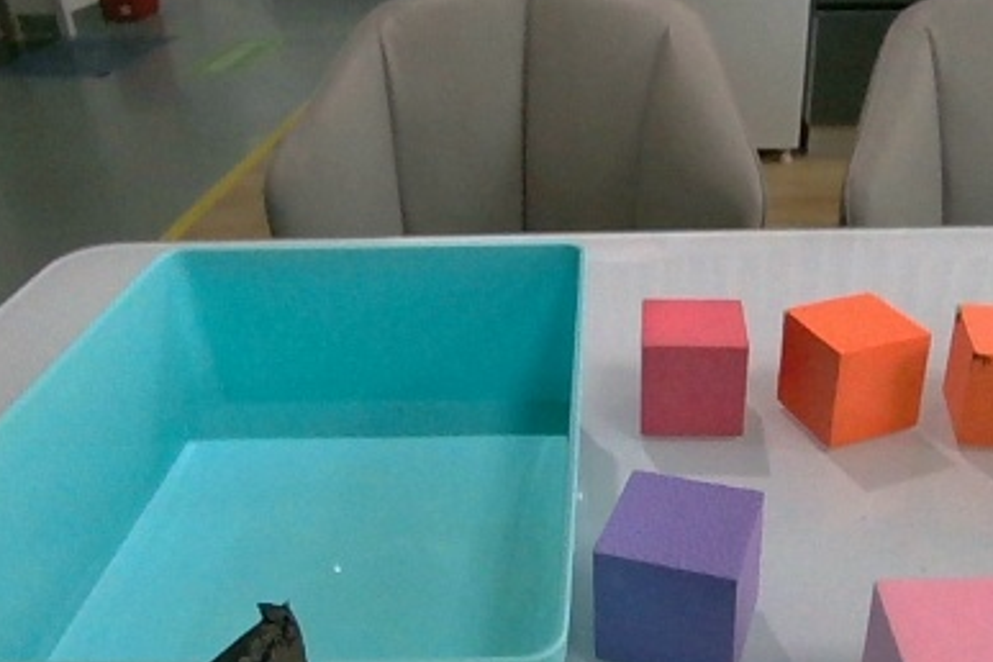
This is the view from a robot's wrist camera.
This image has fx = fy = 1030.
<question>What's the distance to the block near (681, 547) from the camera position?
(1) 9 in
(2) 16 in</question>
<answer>2</answer>
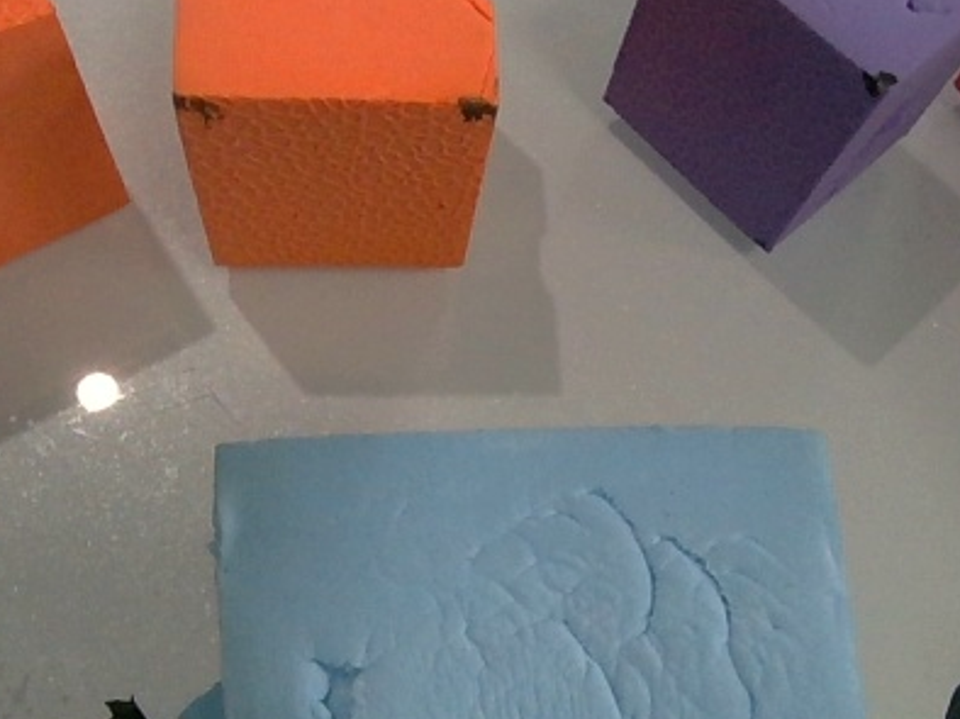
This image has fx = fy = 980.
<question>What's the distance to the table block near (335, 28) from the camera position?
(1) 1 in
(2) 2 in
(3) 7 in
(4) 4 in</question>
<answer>3</answer>
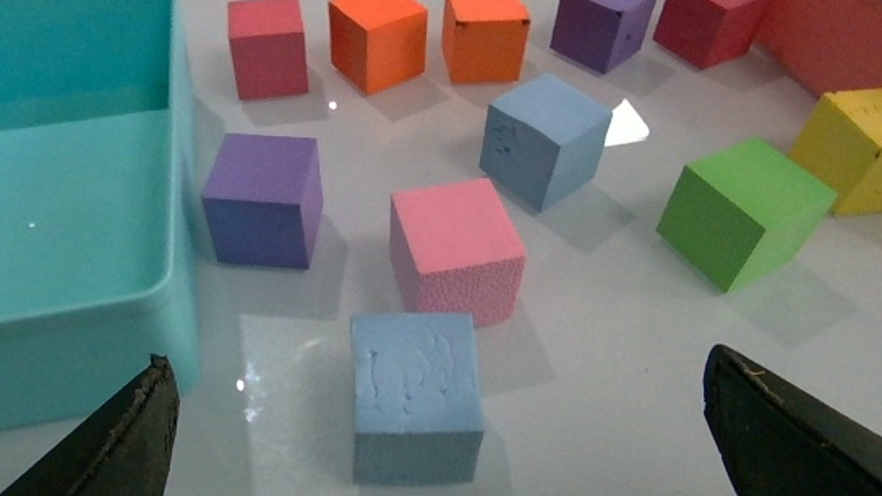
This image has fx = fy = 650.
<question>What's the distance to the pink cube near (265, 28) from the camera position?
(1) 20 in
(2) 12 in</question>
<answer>1</answer>
